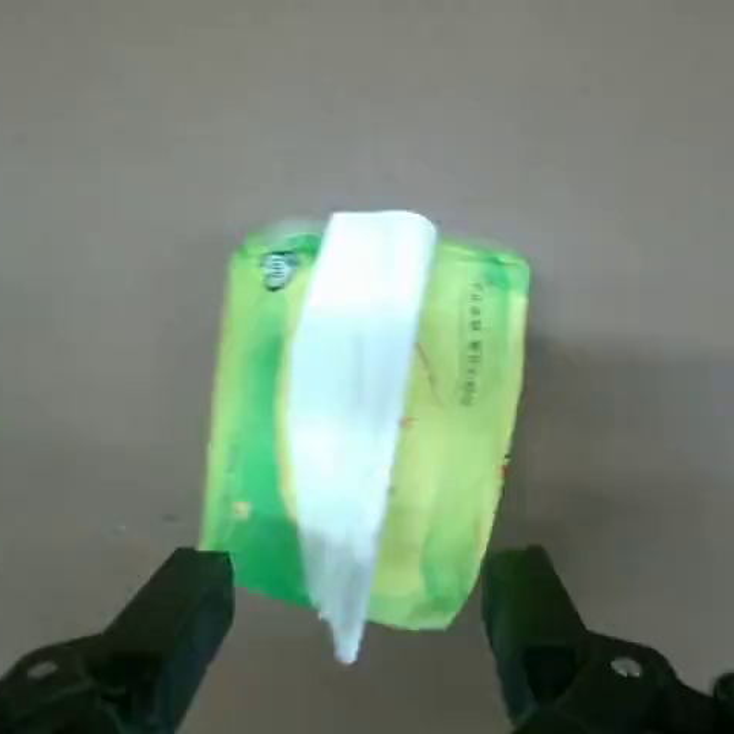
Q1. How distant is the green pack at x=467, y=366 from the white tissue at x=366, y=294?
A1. about 4.2 centimeters

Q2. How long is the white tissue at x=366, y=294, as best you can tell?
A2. about 12.3 centimeters

